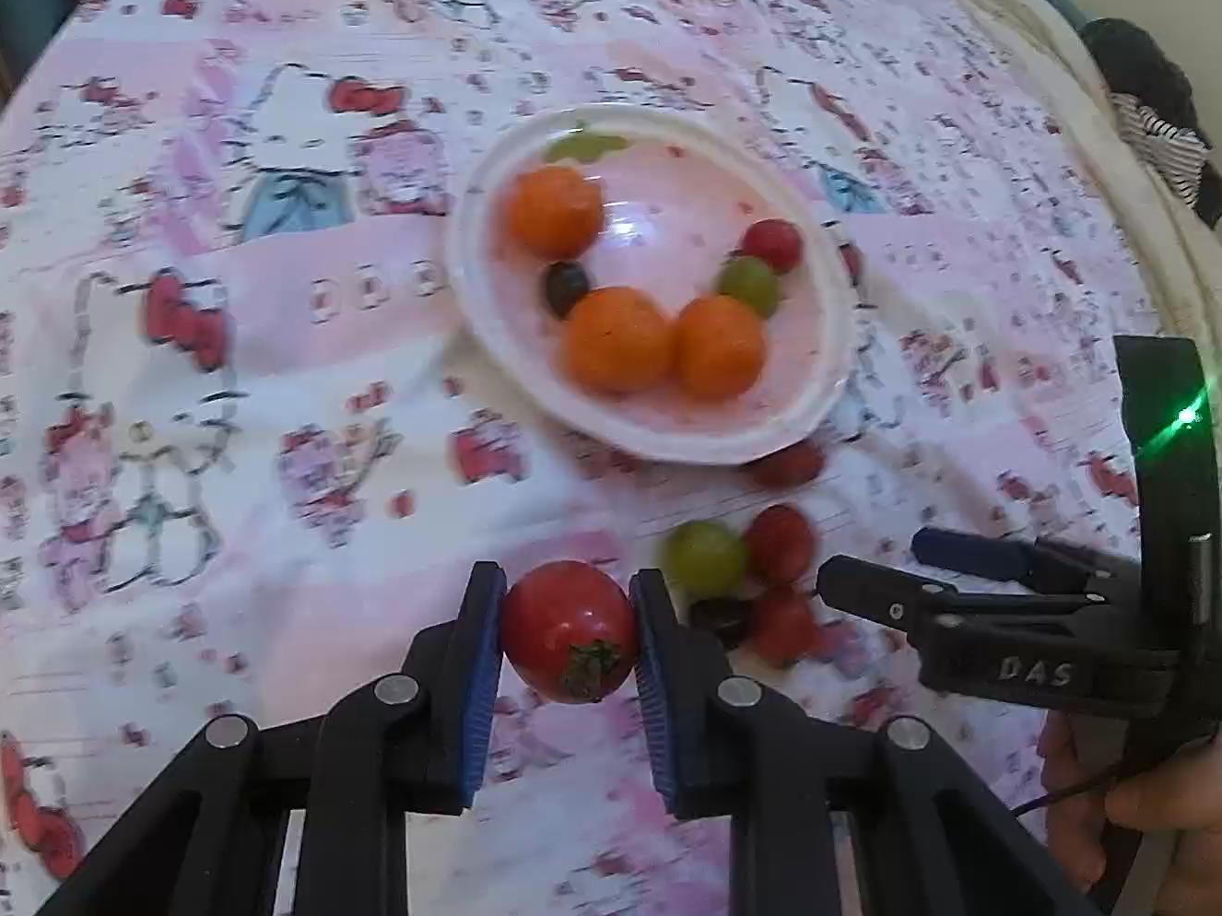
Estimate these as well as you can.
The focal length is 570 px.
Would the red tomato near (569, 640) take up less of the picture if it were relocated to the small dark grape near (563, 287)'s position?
Yes.
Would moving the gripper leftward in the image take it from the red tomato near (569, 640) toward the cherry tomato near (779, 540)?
No.
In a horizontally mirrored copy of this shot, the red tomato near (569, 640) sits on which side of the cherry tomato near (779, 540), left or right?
Right.
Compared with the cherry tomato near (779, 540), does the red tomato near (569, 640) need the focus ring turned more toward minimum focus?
Yes.
